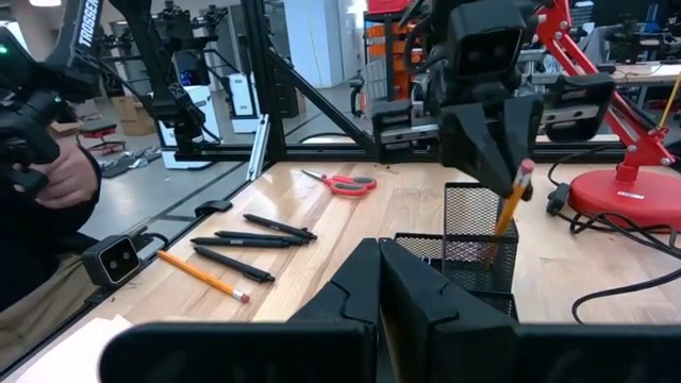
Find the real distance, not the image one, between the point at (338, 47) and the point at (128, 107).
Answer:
111.3 inches
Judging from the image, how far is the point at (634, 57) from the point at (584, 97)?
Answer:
117.9 inches
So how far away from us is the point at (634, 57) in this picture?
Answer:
95.1 inches
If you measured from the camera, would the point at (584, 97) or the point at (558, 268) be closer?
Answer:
the point at (584, 97)
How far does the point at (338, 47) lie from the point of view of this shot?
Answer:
193.5 inches
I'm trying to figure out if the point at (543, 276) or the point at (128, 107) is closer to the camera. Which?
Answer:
the point at (543, 276)
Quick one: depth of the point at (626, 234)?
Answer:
15.5 inches
